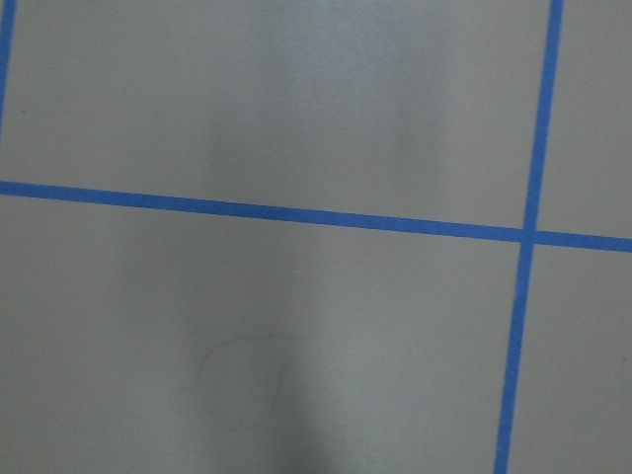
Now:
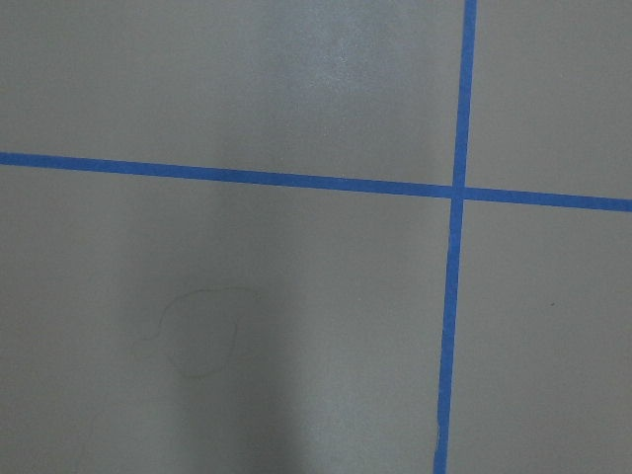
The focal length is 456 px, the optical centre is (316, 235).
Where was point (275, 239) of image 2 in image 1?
[324, 283]
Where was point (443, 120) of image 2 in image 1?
[515, 155]
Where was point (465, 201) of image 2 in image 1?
[536, 246]
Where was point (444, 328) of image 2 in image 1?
[506, 383]
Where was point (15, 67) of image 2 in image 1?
[37, 84]
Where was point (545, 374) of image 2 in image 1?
[612, 435]
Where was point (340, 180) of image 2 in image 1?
[397, 219]
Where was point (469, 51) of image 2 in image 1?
[547, 76]
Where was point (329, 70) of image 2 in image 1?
[389, 95]
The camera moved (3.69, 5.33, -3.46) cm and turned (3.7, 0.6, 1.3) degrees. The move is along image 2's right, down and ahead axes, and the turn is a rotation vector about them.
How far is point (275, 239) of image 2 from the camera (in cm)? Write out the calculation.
In image 1: (324, 283)
Lens distortion: small
Corrected for the turn = (324, 283) rotated by (-3.7, -0.6, -1.3) degrees = (321, 313)
Shift in y = 313 - 239 = 74 px
Pixels from centre = 313 - 235 = 78 px
Depth = (focal length * move down - pixels from centre * move ahead) / shift = (456 * 5.33 - 78 * (-3.46)) / 74 = (2430.48 - (-269.88)) / 74 = 2700.36 / 74 = 36.5 cm
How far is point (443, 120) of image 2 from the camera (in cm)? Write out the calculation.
In image 1: (515, 155)
Lens distortion: small
Corrected for the turn = (515, 155) rotated by (-3.7, -0.6, -1.3) degrees = (506, 181)
Shift in x = 506 - 443 = 63 px
Pixels from centre = 506 - 316 = 190 px
Depth = (focal length * move right - pixels from centre * move ahead) / shift = (456 * 3.69 - 190 * (-3.46)) / 63 = (1682.64 - (-657.4)) / 63 = 2340.04 / 63 = 37.1 cm
